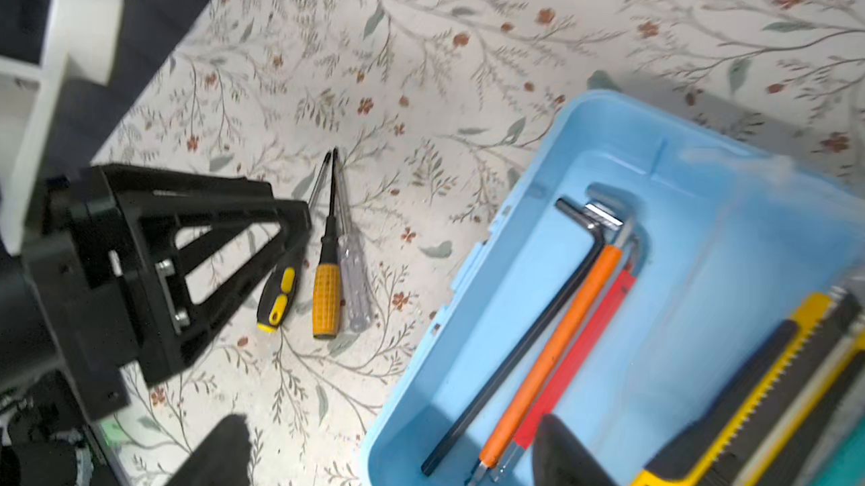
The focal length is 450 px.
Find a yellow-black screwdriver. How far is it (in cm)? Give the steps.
Location: (327, 295)
Opposite edges: (325, 338), (332, 178)
Size in the image = sqrt((332 - 325)^2 + (338 - 178)^2) = 160 px
True size: about 13.1 cm
Distance = focal length * true size / size in the image = 450 * 13.1 / 160 = 36.8 cm
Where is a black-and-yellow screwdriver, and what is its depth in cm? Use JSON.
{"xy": [282, 284], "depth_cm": 37.7}
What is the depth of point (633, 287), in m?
0.301
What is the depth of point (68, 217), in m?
0.160
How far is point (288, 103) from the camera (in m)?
0.469
